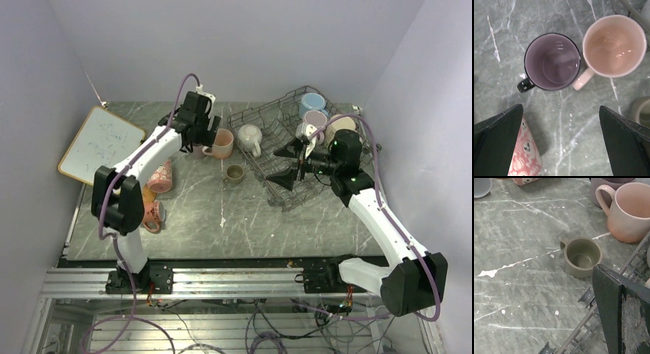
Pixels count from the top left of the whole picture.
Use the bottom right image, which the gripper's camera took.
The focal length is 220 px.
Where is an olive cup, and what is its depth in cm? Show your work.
Position in the image: (582, 255)
Opposite edges: (578, 237), (587, 276)
Span in pixels = sqrt((587 - 578)**2 + (276 - 237)**2) = 40 px
Real span ~ 7.2 cm
Depth = focal length * real span / span in pixels = 220 * 7.2 / 40 = 39.6 cm
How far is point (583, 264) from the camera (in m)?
0.422
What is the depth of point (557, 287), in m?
0.409
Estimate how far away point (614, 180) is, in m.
0.504
